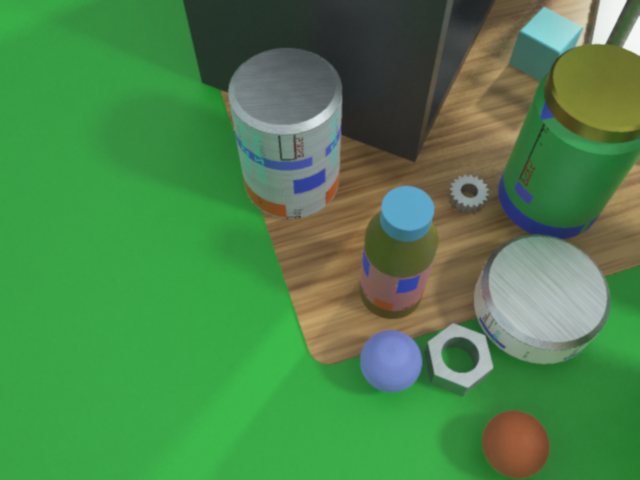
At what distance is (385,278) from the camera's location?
0.414 metres

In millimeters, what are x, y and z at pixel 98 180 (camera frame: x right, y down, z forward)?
(-176, -47, 527)

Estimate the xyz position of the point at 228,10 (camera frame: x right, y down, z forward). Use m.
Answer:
(-0.067, -0.168, 0.484)

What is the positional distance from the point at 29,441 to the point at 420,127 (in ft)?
1.132

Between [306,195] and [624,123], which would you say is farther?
[306,195]

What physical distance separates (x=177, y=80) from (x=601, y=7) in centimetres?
38.5

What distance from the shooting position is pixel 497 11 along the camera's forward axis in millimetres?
617

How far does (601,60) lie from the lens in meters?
0.410

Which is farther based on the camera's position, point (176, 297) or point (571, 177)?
point (176, 297)

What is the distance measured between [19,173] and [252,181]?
200 mm

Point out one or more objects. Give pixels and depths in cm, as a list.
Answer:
- jar (574, 142): 40.2 cm
- ball (391, 361): 41.1 cm

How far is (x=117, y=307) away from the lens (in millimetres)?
473

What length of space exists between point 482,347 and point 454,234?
0.323ft

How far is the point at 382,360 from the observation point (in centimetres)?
41.2

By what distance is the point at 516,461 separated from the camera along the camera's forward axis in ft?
1.268

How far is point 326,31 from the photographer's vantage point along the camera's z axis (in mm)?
457

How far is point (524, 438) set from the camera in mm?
387

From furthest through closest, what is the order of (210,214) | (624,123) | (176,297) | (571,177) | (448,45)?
1. (448,45)
2. (210,214)
3. (176,297)
4. (571,177)
5. (624,123)
